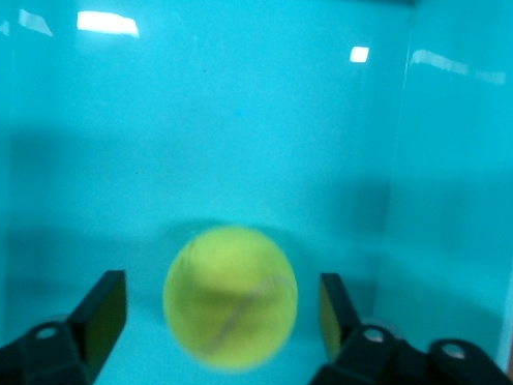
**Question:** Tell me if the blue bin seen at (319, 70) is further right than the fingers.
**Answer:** Yep

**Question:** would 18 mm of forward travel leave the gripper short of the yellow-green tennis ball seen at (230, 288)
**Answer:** Yep

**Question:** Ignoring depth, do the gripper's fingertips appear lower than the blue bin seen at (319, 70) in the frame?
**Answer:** Yep

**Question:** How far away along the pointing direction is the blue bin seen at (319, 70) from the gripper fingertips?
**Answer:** Around 6.8 cm

